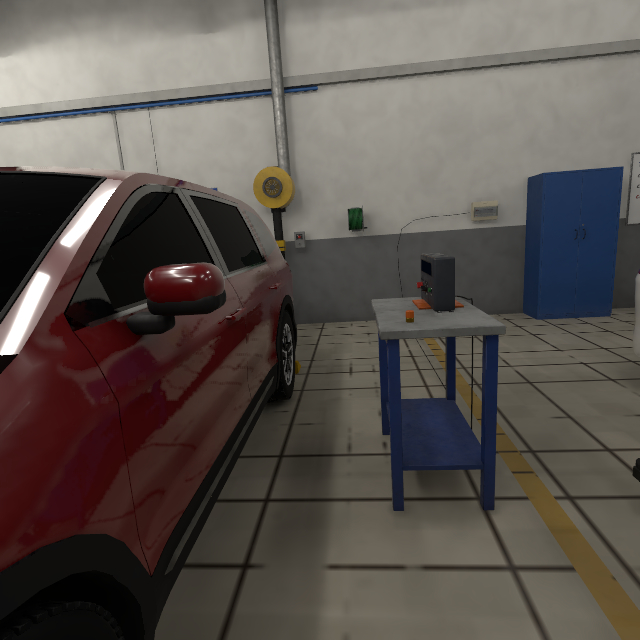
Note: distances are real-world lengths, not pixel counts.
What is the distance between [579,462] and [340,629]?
1.549m

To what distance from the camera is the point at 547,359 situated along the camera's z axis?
3.706 m

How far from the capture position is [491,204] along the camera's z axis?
17.339 feet

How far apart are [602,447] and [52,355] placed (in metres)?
2.628

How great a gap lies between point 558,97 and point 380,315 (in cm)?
491.5

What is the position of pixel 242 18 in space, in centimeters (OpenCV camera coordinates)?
(-98.4, -382.9, 512.5)

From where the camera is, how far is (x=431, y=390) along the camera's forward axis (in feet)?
10.461

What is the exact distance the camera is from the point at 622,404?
273.2cm

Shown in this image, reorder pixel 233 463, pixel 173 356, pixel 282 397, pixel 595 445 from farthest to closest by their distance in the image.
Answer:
pixel 282 397, pixel 595 445, pixel 233 463, pixel 173 356

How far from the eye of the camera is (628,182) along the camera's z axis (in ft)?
16.951

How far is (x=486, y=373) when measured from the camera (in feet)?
5.510

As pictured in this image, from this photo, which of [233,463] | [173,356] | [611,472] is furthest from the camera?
[611,472]

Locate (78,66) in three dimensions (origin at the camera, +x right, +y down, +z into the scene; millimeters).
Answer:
(-3236, -3396, 5406)

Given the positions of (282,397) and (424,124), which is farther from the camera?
(424,124)

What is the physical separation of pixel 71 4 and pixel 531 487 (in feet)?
23.924

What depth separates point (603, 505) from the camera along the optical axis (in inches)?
70.72

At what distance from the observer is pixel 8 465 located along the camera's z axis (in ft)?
2.158

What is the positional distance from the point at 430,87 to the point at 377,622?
18.383ft

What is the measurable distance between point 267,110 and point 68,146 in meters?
2.860

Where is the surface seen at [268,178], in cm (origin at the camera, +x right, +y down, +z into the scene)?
(-66.1, -181.6, 517.7)

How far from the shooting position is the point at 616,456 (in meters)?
2.152

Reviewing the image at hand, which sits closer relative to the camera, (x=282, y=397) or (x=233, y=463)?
(x=233, y=463)

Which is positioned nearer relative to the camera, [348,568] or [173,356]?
[173,356]
